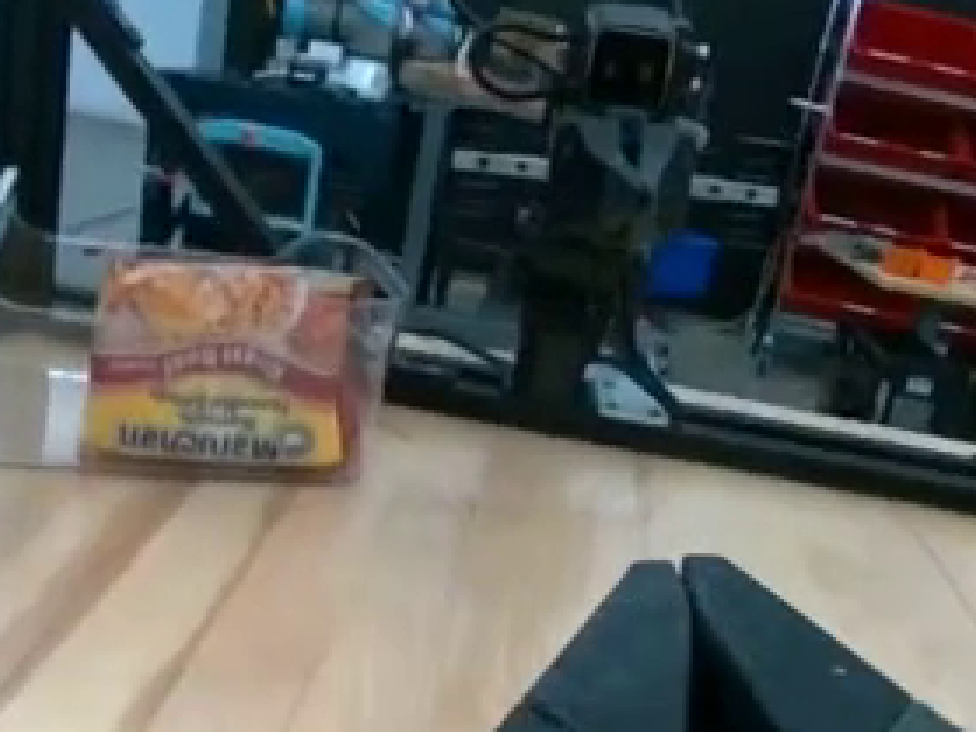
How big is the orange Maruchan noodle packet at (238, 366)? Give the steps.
True size: about 13.1 cm
Opposite edges: (91, 352), (367, 379)
Size in pixels = sqrt((367 - 91)^2 + (379 - 352)^2) = 277 px
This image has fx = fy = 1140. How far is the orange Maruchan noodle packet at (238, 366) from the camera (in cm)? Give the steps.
Distance = focal length * true size / size in pixels = 1140 * 13.1 / 277 = 53.9 cm
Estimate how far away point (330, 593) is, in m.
0.49
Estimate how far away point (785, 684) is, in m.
0.08
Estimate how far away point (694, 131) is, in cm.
57.9
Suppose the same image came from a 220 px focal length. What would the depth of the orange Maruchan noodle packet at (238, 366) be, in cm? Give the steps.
Distance = focal length * true size / size in pixels = 220 * 13.1 / 277 = 10.4 cm
